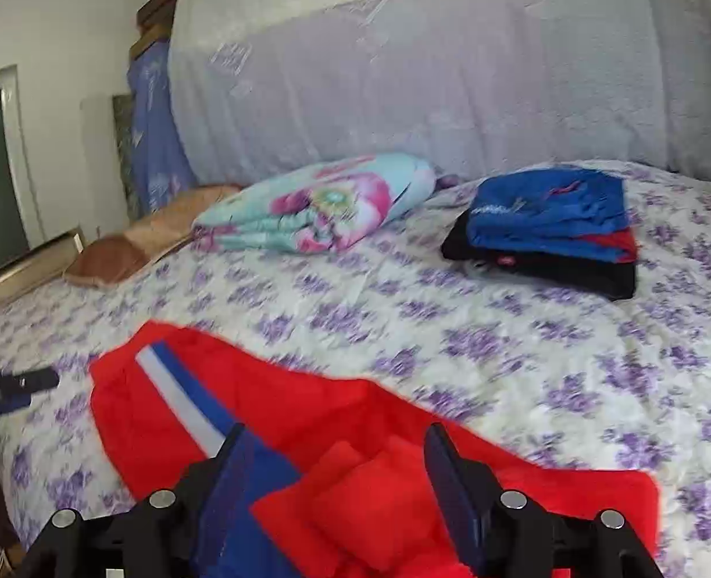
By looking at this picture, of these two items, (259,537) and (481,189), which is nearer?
(259,537)

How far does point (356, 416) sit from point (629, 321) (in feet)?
1.12

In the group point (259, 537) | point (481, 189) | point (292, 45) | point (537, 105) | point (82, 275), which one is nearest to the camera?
point (259, 537)

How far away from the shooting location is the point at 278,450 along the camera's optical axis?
229 mm

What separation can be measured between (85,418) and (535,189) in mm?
597

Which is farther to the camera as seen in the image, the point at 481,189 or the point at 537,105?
the point at 537,105

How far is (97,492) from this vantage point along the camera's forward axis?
0.631 ft

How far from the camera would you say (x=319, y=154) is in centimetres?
100.0

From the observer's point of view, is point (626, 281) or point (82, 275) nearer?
point (626, 281)

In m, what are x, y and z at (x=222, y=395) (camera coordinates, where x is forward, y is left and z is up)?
(0.275, 0.111, -0.086)

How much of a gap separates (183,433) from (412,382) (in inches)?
7.69

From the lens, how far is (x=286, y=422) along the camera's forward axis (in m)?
0.26

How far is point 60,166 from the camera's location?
1218 mm

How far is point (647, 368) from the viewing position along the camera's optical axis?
0.25m

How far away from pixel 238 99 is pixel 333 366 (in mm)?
1021

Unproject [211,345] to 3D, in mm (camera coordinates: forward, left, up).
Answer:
(307, 131, -49)

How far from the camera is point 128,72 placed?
1.36 meters

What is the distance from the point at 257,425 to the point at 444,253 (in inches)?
13.23

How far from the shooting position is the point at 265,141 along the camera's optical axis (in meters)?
1.05

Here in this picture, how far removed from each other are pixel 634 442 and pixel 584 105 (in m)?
0.70

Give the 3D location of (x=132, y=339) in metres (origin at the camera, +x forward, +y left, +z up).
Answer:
(0.311, 0.226, -0.045)

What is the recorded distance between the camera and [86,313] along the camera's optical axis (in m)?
0.55

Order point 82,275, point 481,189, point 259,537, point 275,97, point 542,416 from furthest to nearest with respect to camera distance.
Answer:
point 275,97 → point 82,275 → point 481,189 → point 542,416 → point 259,537
